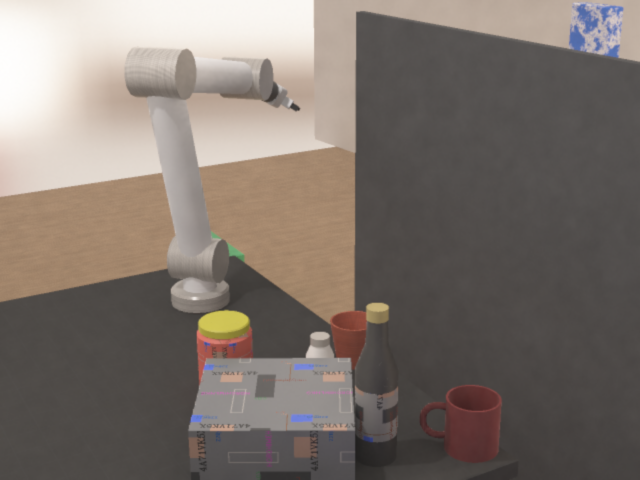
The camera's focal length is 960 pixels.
A straight line from pixel (188, 62) to the bottle at (376, 393) would be 67 centimetres long.
How much farther pixel (188, 62) is than the box at (274, 420) from the camera: 34 centimetres.
The camera is separated from the cup at (349, 334) by 159 centimetres.
The bottle at (376, 393) is at a depth of 131 centimetres.
The mug at (466, 426) appears at a camera distance of 134 centimetres.
In camera coordinates, pixel (366, 416) has a depth of 133 centimetres.
